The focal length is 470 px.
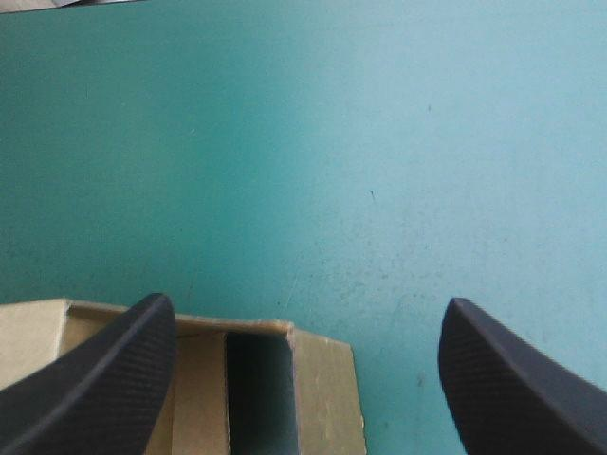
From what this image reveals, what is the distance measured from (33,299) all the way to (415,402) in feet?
1.111

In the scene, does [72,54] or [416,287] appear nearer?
[416,287]

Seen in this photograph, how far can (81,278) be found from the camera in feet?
1.383

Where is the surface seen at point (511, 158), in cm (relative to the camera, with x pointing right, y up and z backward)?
(16.6, 3.7, -37.3)

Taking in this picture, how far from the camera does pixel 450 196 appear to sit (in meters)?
0.374

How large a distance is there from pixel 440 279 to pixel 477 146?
0.370 feet

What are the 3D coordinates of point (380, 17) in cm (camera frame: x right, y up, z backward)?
(7.3, 17.5, -43.8)

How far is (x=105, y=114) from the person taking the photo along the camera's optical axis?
471 mm

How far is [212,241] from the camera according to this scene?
0.406 meters

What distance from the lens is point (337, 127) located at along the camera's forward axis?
413 millimetres

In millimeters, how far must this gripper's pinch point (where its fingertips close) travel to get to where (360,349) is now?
248

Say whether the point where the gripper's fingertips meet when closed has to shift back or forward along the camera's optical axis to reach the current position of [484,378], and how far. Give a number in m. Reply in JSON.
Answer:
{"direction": "back", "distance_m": 0.026}

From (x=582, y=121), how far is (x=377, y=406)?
269 millimetres

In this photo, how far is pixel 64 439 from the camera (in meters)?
0.070

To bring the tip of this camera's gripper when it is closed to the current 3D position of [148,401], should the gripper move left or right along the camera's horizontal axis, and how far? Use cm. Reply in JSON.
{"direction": "left", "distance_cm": 3.5}

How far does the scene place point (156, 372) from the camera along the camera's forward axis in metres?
0.109

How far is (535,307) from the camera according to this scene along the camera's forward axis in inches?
13.27

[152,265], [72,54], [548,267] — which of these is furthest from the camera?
[72,54]

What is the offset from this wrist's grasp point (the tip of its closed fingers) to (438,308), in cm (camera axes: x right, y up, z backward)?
(10.1, -4.5, -22.9)

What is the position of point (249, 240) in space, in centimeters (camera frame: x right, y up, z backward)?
(-4.4, -3.0, -39.9)

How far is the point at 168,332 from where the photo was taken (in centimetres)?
11.6

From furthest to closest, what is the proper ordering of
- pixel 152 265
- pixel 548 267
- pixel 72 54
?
1. pixel 72 54
2. pixel 152 265
3. pixel 548 267

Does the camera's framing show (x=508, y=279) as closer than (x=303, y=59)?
Yes

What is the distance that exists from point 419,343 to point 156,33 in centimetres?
39.4

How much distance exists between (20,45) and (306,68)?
331 mm

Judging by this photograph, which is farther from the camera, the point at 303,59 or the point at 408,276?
the point at 303,59

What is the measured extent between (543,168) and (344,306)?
0.188 meters
